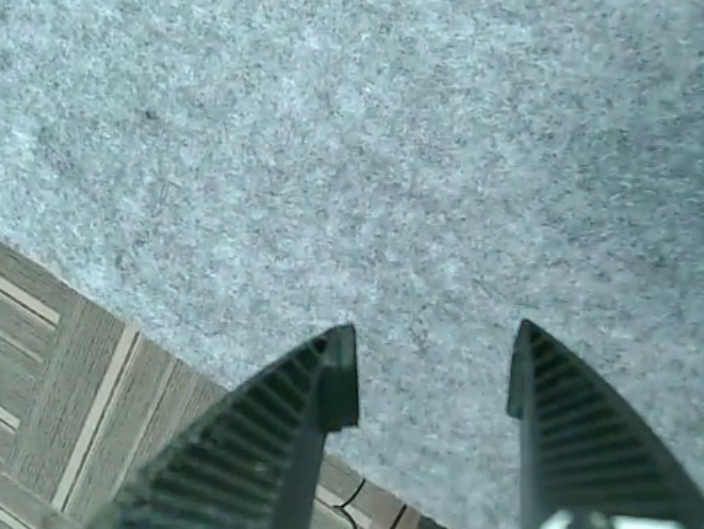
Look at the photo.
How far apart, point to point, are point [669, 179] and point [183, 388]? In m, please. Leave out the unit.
0.992
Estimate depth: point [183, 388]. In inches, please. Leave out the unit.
42.6
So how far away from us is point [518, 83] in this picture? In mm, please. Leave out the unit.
191
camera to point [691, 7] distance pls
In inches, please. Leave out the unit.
6.8
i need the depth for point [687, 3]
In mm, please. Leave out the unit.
172
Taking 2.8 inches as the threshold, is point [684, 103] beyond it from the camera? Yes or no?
Yes.
